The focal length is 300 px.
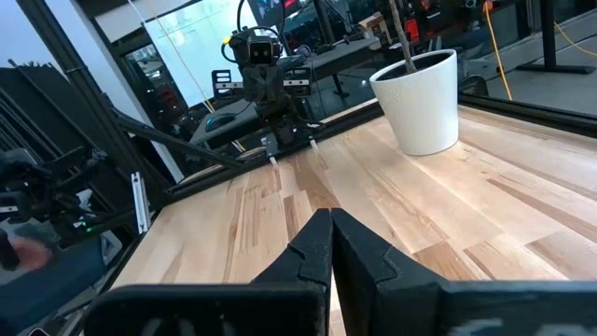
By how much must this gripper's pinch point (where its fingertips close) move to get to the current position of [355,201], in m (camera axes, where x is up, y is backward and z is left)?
(-0.029, -0.347, -0.068)

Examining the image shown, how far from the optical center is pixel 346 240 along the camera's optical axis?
3.13 inches

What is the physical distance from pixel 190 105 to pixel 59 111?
1.192 m

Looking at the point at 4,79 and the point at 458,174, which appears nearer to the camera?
the point at 458,174

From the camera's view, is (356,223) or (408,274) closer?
(408,274)

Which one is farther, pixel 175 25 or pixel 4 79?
pixel 175 25

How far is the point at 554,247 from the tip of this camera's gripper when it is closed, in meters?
0.268

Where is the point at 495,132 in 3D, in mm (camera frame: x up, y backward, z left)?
(59, -479, -305)

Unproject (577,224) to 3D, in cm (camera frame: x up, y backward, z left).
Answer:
(-5.1, -27.8, -25.3)

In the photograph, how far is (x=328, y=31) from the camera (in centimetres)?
141.4

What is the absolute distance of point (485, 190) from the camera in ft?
1.200

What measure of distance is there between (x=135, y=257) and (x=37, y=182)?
39.1 cm

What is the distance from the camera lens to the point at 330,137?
0.761 meters

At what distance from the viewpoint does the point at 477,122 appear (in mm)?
533

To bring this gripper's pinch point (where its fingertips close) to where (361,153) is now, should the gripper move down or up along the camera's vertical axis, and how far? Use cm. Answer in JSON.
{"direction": "up", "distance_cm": 5.0}

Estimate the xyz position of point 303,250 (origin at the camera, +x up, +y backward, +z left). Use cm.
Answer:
(-1.9, -7.2, 0.0)

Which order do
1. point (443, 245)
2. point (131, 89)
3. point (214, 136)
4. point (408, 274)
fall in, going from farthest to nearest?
1. point (131, 89)
2. point (214, 136)
3. point (443, 245)
4. point (408, 274)

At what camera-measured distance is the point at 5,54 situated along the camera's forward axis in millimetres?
2568

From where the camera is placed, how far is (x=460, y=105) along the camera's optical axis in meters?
0.631

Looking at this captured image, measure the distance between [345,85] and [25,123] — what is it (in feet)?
9.942

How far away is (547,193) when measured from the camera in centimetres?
32.5

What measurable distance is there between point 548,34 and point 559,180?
132.12 inches

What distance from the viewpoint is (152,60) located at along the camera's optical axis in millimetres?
3370

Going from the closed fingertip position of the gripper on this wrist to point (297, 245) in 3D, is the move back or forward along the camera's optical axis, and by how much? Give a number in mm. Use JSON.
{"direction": "back", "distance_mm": 34}

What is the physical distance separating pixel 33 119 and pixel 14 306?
1707 mm

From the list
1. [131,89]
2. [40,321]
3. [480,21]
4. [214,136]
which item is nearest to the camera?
[214,136]
